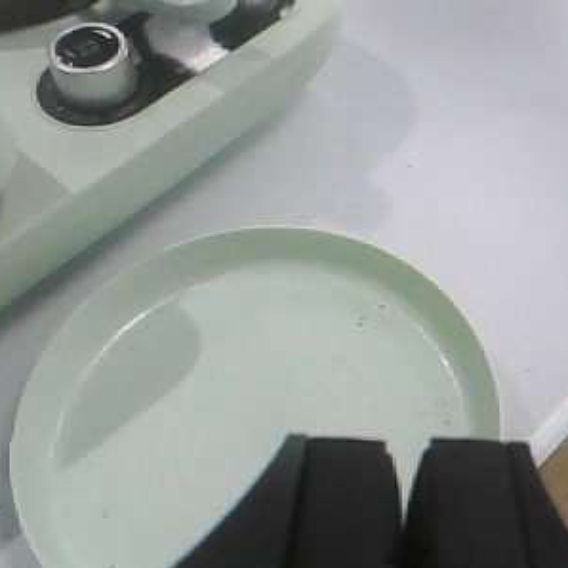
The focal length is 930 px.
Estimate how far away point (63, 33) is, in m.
0.39
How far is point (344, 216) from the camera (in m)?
0.45
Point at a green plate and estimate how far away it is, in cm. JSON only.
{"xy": [252, 336], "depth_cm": 39.8}
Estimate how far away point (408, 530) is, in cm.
10.4
